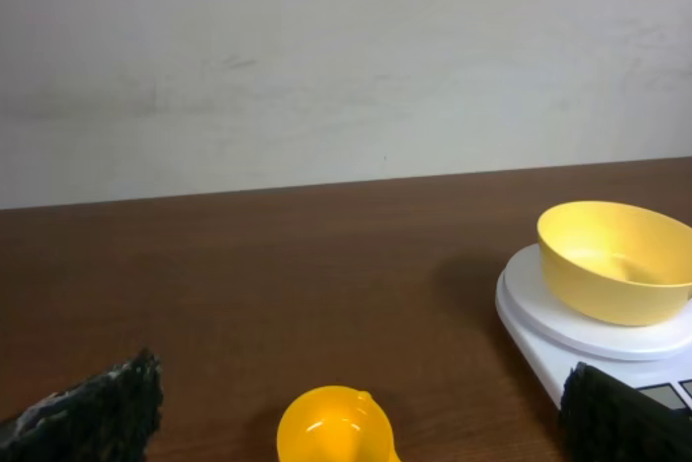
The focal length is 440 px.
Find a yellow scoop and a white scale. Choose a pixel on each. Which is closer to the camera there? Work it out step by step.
Yellow scoop: pixel (333, 437), depth: about 25.8 cm
White scale: pixel (679, 358), depth: about 29.8 cm
Comparison: 25.8 < 29.8
Closer to the camera: yellow scoop
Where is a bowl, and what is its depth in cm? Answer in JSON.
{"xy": [628, 261], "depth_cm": 36.4}
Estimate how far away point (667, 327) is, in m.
0.301
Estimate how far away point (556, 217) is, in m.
0.360
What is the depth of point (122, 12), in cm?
49.4
